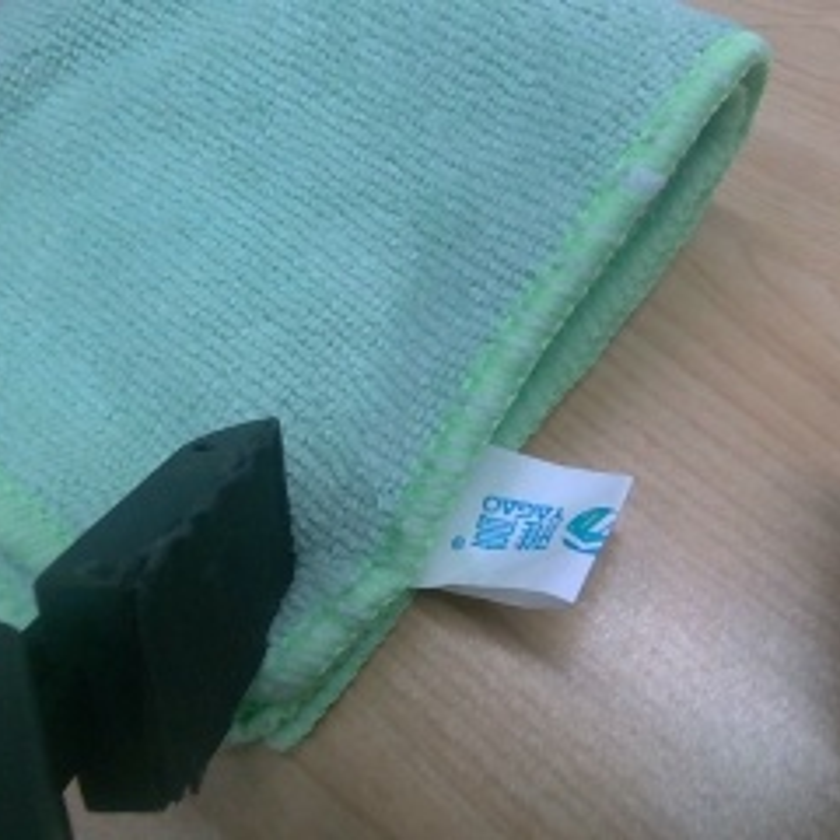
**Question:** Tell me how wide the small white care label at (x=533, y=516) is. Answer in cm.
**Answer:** 1.8cm

